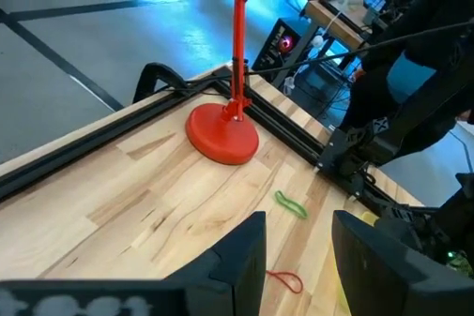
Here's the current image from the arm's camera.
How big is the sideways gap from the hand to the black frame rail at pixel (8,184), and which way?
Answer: 12.9 in left
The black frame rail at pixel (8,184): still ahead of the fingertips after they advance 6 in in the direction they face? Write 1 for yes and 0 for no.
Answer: 1
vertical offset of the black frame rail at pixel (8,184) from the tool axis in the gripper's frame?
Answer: 3.2 in down
